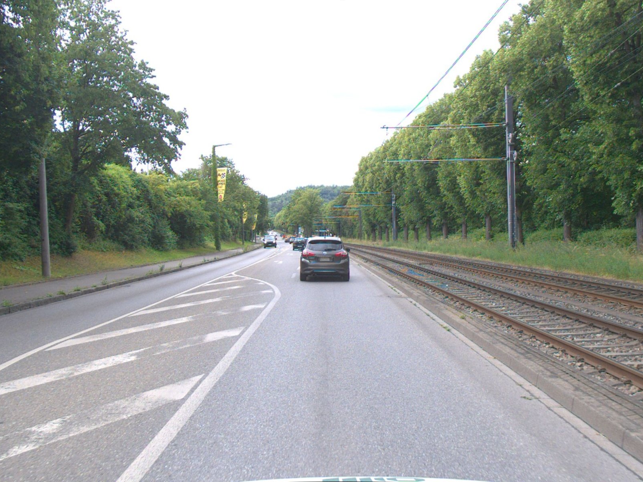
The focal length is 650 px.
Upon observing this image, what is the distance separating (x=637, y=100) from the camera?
2716 centimetres

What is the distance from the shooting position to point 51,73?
1746cm

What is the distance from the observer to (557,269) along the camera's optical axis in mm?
26144

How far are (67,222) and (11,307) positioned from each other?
54.5 ft

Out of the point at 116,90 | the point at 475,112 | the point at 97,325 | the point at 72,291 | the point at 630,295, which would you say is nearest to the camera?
the point at 97,325

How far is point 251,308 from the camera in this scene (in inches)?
557

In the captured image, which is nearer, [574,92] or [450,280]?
[450,280]

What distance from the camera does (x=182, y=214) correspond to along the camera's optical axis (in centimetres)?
5567

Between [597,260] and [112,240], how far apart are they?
91.6 ft

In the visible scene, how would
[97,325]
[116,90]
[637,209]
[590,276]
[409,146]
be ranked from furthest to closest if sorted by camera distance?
[409,146]
[116,90]
[637,209]
[590,276]
[97,325]

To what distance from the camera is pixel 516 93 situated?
34.9 m

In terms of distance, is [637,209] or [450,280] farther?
[637,209]

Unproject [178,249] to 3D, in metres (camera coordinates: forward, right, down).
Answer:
(55.58, -12.19, 0.66)

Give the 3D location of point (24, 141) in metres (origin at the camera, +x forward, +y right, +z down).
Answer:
(18.18, -8.22, -2.64)

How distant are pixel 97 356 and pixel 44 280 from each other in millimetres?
16342

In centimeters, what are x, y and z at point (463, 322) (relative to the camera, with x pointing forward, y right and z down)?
(1080, 237, 131)

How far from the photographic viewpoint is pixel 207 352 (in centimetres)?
880

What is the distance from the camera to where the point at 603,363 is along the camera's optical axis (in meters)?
8.09

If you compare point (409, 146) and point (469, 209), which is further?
point (409, 146)

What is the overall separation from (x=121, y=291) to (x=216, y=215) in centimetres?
4374

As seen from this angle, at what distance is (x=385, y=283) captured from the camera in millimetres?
21701

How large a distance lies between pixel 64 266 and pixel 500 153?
2954cm

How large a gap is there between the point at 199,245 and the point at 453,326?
188 feet
